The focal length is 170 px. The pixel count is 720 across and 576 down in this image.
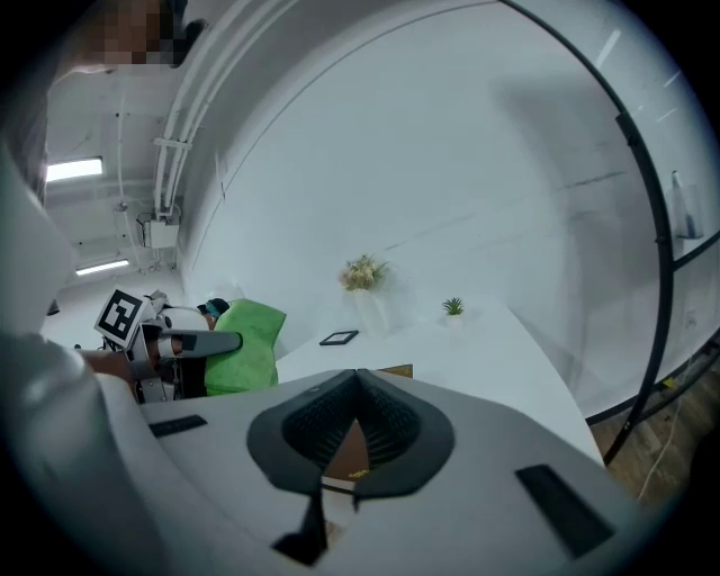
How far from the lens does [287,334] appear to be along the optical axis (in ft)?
3.488

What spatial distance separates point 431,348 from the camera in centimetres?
42.8

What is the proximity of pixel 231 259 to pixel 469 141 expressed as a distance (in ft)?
5.828

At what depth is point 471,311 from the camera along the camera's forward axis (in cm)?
52.0

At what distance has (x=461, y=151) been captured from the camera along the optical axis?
1.394ft

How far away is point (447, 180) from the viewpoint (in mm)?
474

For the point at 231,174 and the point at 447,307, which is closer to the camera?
the point at 447,307

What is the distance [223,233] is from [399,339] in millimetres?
1762

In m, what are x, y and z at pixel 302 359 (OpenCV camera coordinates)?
(-0.240, 0.307, 0.650)

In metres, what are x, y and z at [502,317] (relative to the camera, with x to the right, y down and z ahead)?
(0.420, 0.096, 0.412)

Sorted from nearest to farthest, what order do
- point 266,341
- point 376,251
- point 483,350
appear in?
point 266,341, point 483,350, point 376,251

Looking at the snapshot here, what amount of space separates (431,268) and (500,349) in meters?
0.337

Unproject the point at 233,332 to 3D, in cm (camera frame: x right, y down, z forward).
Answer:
(-16.9, 6.3, 19.2)

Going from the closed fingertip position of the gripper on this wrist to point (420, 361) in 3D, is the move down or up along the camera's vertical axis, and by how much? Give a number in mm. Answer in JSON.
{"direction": "down", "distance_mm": 136}

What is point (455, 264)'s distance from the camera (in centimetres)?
52.2

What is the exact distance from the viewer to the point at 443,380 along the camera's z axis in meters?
0.291

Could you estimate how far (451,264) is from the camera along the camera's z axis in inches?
20.78

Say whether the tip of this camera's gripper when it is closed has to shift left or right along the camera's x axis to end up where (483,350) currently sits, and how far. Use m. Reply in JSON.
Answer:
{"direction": "right", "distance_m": 0.288}

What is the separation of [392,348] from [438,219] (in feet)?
1.466

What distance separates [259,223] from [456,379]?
125.8 centimetres

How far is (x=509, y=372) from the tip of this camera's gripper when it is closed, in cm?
31.8

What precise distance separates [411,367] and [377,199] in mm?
571

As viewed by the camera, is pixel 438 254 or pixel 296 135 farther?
pixel 296 135

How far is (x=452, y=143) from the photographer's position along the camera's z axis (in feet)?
1.411

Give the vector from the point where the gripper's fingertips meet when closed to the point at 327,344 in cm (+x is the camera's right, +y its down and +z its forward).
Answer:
(-13.7, 21.3, 62.1)

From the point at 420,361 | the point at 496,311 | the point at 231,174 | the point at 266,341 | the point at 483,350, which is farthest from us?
the point at 231,174

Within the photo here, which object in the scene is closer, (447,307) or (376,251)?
(447,307)
